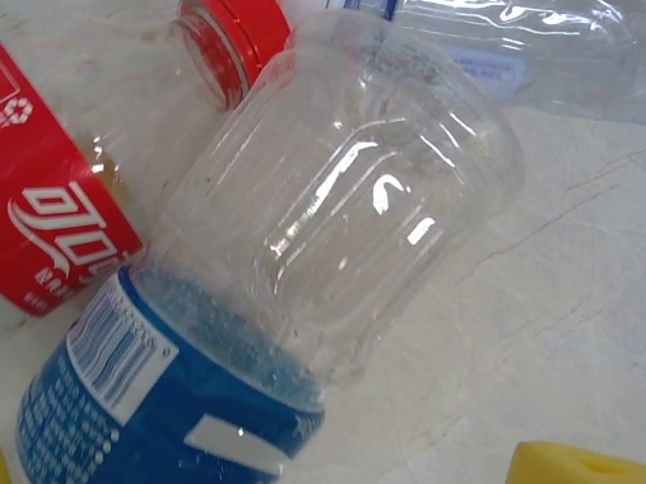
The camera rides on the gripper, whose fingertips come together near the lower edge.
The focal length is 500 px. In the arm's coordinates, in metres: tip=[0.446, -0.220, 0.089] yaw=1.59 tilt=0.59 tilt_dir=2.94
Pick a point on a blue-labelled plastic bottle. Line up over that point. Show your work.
Blue-labelled plastic bottle: pixel (172, 406)
Where the gripper would land: (253, 461)
Offset right in the image ≈ -0.016 m
Offset up in the image ≈ 0.011 m
Image right, in the arm's axes = (cos(yaw), sin(yaw)) = (cos(1.59), sin(1.59)) = (-0.019, 1.000)
Image up, in the arm's axes = (-sin(yaw), cos(yaw)) = (-1.000, -0.019)
Move = offset right × image right + offset up × image up = -0.016 × (-0.019, 1.000) + 0.011 × (-1.000, -0.019) = (-0.011, -0.016) m
Goal = tip + move = (0.446, -0.220) + (-0.011, -0.016) = (0.435, -0.236) m
Length of the move = √((-0.011)² + (-0.016)²) = 0.019 m
Lined up to begin with (within 0.02 m)? 0.019 < 0.02, so yes
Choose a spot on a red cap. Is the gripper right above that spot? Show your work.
Red cap: pixel (236, 18)
Where the gripper would land: (253, 461)
Offset right in the image ≈ -0.002 m
Offset up in the image ≈ 0.102 m
Image right, in the arm's axes = (cos(yaw), sin(yaw)) = (cos(1.59), sin(1.59)) = (-0.019, 1.000)
Image up, in the arm's axes = (-sin(yaw), cos(yaw)) = (-1.000, -0.019)
Move = offset right × image right + offset up × image up = -0.002 × (-0.019, 1.000) + 0.102 × (-1.000, -0.019) = (-0.102, -0.004) m
Goal = tip + move = (0.446, -0.220) + (-0.102, -0.004) = (0.344, -0.224) m
Length of the move = √((-0.102)² + (-0.004)²) = 0.102 m
Lined up (within 0.02 m)? 0.102 ≥ 0.02, so no
